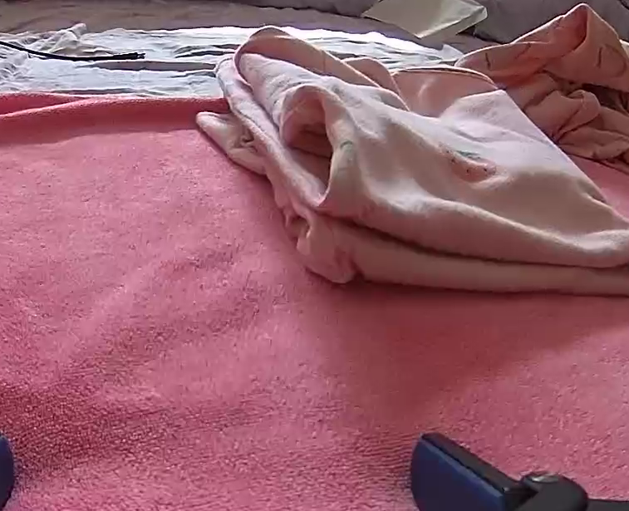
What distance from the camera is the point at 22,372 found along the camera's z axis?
0.155m

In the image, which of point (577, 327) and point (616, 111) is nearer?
point (577, 327)

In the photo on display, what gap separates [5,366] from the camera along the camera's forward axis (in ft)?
0.513

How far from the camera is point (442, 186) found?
0.845 ft

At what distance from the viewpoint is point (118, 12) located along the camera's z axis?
2.479 ft

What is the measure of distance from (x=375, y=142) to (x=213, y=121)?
0.453 ft

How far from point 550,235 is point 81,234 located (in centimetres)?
18.8

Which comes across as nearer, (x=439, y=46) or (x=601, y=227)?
(x=601, y=227)

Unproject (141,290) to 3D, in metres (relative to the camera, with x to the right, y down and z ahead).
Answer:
(-0.057, 0.011, 0.201)

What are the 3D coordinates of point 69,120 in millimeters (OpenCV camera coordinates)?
(-140, -81, 336)

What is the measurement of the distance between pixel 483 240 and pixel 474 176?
2.17 inches

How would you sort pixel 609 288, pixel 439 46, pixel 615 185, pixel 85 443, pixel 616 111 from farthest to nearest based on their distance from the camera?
pixel 439 46, pixel 616 111, pixel 615 185, pixel 609 288, pixel 85 443

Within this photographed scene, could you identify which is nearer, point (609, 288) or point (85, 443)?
point (85, 443)

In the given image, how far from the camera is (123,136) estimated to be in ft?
1.093

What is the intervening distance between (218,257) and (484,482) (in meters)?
0.141

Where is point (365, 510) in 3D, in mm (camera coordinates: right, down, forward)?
(13, 59, 136)

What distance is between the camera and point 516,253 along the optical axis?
23.4cm

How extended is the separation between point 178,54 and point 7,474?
0.513 meters

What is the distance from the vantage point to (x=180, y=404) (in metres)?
0.157

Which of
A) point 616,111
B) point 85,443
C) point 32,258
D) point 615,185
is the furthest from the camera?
point 616,111

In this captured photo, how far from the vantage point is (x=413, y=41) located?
79.7 cm

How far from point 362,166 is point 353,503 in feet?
0.404

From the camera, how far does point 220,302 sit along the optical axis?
20.1 cm
